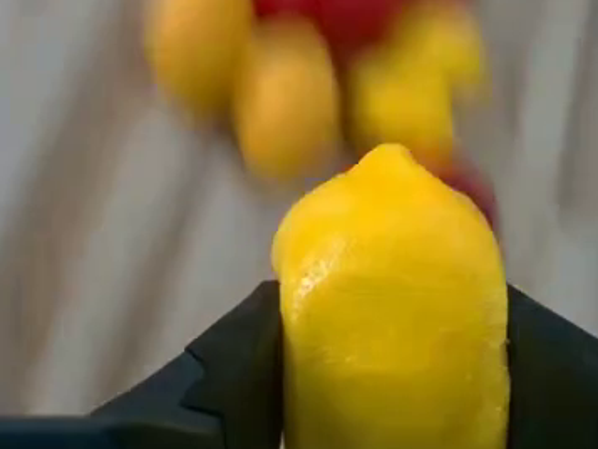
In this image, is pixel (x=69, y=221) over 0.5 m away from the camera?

no

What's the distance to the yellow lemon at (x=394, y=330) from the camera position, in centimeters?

8.0 cm

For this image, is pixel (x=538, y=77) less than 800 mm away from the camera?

yes

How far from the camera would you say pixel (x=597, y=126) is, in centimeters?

38.5 cm

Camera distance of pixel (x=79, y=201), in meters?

0.282 m

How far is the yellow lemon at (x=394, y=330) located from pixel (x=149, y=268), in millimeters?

226 mm

